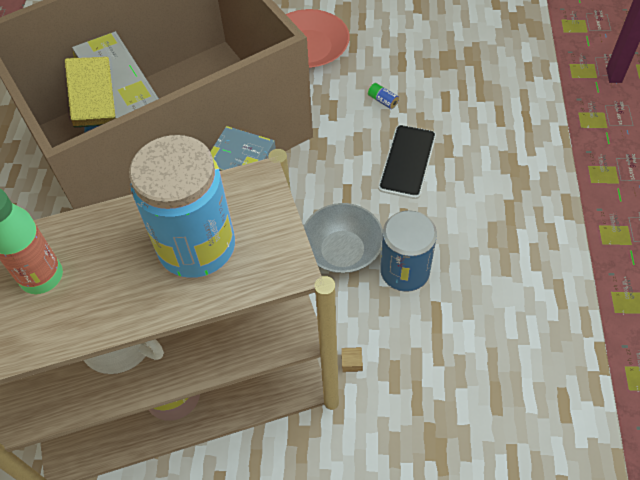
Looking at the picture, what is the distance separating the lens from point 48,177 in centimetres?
123.0

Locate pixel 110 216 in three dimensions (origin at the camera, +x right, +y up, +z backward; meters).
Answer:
(-0.221, 0.025, -0.784)

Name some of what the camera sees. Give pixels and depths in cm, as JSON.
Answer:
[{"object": "bowl", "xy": [344, 237], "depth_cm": 114.1}, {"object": "sponge", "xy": [90, 91], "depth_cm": 110.9}]

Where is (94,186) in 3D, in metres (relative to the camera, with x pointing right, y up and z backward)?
(-0.320, 0.076, -1.052)

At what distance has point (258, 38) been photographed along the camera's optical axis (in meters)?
1.219

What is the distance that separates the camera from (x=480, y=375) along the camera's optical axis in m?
1.017

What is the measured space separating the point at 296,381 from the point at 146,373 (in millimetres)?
232

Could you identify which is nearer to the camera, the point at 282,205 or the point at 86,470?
the point at 282,205

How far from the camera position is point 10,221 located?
2.141ft

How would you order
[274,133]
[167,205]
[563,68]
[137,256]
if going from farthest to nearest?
[563,68] > [274,133] > [137,256] > [167,205]

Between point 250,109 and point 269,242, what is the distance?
413 mm

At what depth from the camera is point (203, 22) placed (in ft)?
4.348

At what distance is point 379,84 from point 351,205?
11.69 inches

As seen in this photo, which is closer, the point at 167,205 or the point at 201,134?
the point at 167,205

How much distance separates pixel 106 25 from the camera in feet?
3.994

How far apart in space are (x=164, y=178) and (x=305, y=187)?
57.1cm

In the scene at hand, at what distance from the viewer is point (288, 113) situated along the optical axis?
3.855ft

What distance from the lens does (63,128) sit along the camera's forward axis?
1.283 m
